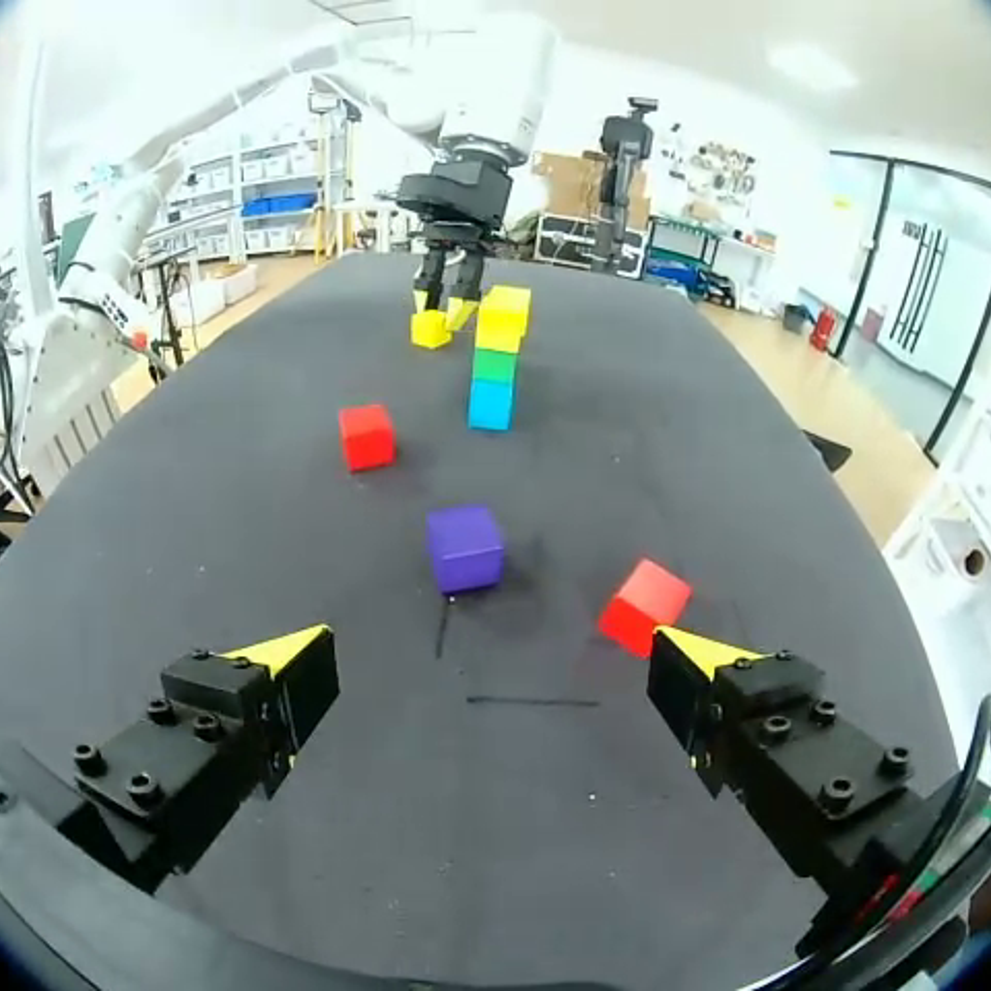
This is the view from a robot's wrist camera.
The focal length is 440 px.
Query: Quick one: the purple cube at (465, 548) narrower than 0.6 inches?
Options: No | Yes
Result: No
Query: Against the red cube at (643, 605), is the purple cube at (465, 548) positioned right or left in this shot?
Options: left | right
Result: left
